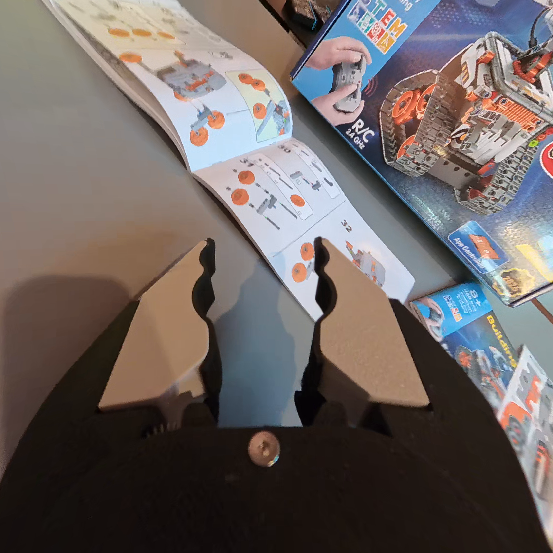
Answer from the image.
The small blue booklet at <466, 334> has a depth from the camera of 25.8cm.
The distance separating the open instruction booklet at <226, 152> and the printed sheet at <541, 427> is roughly 36.7cm.
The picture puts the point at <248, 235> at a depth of 18.2cm.
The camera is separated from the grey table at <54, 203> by 13.4cm.
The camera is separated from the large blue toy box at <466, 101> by 22.3cm.
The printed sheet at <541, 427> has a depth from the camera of 25.7cm.
